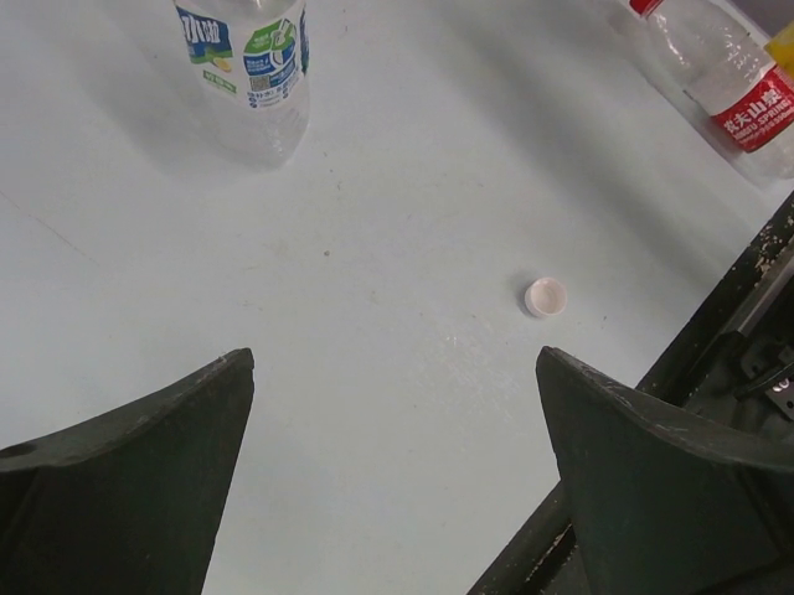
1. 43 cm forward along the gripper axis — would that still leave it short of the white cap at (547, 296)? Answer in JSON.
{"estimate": false}
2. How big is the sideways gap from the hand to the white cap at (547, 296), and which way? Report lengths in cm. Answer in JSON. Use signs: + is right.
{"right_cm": 12.2}
